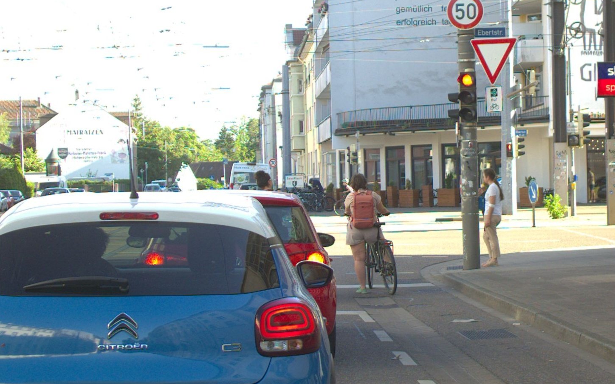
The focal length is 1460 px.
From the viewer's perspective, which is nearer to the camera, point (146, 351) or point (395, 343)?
point (146, 351)

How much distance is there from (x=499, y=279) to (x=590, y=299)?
378 centimetres

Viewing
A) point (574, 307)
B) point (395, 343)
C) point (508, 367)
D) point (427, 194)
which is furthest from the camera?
point (427, 194)

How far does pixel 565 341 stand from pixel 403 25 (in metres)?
60.9

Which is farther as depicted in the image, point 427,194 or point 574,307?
point 427,194

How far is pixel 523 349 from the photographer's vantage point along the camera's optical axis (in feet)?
43.5

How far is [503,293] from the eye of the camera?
18.1 metres

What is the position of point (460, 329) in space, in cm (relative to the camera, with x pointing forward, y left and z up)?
(1536, -161, -145)

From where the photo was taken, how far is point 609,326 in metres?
13.7

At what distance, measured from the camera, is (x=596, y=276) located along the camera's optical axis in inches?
778

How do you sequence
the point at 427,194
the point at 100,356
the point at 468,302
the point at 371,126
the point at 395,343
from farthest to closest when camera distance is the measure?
1. the point at 371,126
2. the point at 427,194
3. the point at 468,302
4. the point at 395,343
5. the point at 100,356

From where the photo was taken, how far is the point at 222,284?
18.7 ft

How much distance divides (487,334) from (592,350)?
1.80 metres

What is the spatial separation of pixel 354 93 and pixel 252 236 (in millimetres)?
68204

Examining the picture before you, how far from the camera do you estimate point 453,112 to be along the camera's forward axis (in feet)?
243

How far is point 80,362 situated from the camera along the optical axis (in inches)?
221

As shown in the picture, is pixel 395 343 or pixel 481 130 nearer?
pixel 395 343

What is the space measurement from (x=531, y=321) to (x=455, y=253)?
12.8 m

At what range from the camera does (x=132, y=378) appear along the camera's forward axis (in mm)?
5577

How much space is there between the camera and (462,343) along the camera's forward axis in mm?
14023

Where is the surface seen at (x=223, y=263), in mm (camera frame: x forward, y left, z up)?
(5729, 330, -279)

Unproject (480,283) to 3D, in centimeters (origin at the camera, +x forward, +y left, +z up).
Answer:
(1977, -236, -124)

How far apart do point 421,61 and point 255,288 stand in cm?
6893
